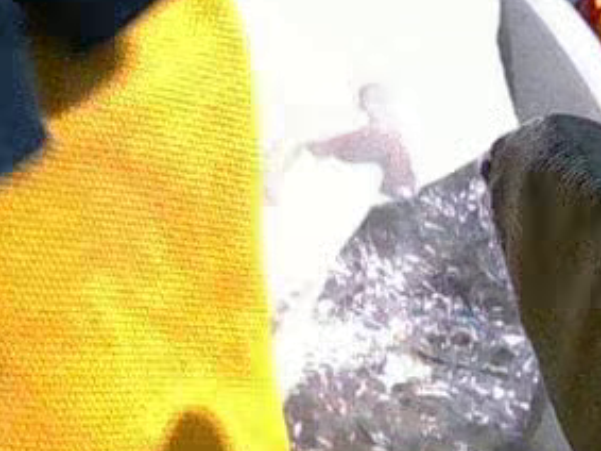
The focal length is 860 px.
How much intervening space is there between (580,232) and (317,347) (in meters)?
0.087

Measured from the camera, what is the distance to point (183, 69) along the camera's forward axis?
118 millimetres

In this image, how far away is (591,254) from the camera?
8.8 centimetres

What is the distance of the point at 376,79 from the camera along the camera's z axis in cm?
16.9

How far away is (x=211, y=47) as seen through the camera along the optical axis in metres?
0.121

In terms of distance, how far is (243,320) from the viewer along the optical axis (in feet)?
0.444

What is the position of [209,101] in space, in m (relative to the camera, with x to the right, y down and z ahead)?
(-0.013, -0.018, 0.122)

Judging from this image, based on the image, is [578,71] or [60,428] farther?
[578,71]

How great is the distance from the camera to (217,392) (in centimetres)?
13.4

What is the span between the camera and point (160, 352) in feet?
0.411

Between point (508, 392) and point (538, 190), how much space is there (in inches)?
3.52

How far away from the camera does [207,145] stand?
12.3cm

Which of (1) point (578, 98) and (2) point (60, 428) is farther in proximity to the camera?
(1) point (578, 98)

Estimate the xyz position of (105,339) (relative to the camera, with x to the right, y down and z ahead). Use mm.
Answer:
(-27, 16, 118)

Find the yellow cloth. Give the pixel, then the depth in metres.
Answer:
(83, 309), 0.115 metres

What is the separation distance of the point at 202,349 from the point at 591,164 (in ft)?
0.213

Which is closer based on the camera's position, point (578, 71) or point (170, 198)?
point (170, 198)

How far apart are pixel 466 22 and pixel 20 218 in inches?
4.44
